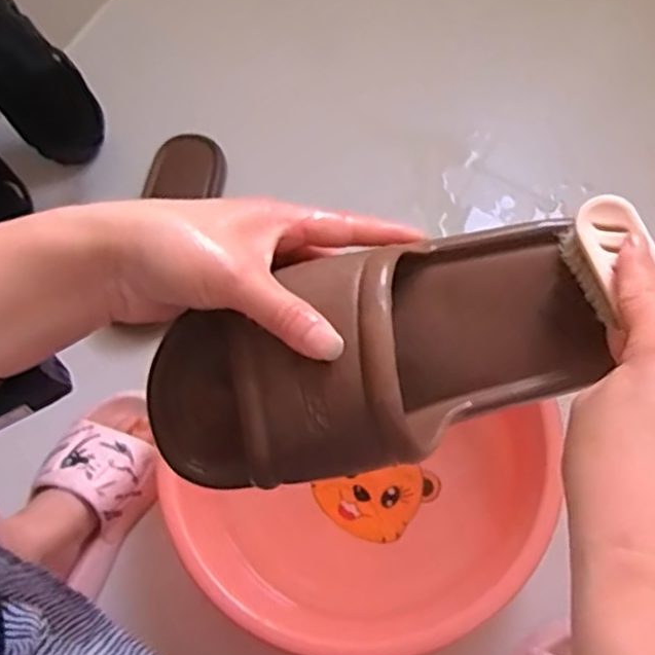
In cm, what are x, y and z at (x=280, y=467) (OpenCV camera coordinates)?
(-2.2, 6.9, 34.2)

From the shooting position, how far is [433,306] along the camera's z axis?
0.376 m

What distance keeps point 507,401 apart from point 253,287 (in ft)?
0.487

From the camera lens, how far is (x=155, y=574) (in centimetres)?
76.9

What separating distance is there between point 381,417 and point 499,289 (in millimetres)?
109

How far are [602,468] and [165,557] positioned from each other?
0.628 m

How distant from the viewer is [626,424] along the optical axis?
0.823 feet

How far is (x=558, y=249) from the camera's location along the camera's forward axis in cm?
36.8

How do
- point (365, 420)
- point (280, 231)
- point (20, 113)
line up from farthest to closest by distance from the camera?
point (20, 113)
point (280, 231)
point (365, 420)

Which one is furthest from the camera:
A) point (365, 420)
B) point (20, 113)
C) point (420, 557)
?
point (20, 113)

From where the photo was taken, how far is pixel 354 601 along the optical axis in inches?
28.08

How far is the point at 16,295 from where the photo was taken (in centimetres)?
31.4

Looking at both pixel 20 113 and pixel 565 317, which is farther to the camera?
pixel 20 113

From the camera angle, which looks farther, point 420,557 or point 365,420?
point 420,557

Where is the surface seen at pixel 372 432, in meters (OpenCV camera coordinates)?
(0.022, 0.048, 0.317)

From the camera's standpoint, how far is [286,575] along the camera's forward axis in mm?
737

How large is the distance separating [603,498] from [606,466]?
0.012 metres

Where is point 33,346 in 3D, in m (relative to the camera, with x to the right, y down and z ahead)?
(-0.133, 0.009, 0.330)

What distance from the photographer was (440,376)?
37.9 cm

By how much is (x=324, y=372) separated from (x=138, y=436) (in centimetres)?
50.3

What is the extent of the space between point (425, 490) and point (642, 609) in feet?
1.785

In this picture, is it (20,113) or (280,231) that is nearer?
(280,231)

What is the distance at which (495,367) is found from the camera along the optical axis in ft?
1.224
